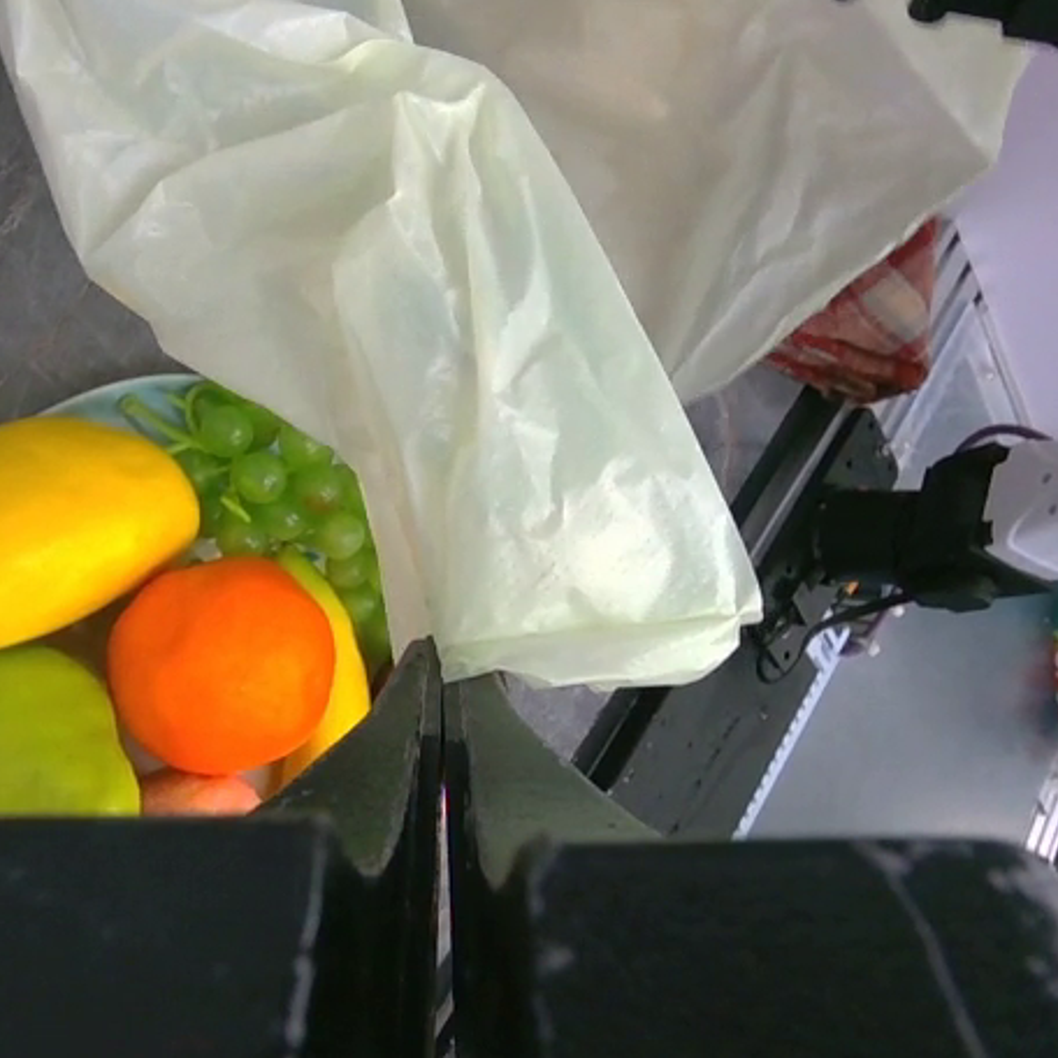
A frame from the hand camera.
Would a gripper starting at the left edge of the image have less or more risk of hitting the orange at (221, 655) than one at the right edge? More.
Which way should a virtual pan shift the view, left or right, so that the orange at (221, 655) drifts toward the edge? Right.
